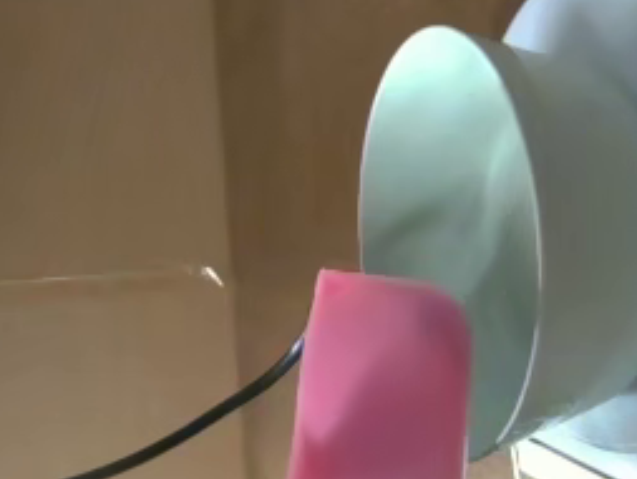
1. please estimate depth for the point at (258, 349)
906 millimeters
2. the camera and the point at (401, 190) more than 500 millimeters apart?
nope
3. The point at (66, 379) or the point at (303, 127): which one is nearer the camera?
the point at (303, 127)
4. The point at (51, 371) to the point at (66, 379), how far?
20 millimeters
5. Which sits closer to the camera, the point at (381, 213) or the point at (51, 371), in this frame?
the point at (381, 213)
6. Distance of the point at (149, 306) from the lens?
990 millimeters
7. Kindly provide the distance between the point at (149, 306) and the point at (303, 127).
407 millimeters
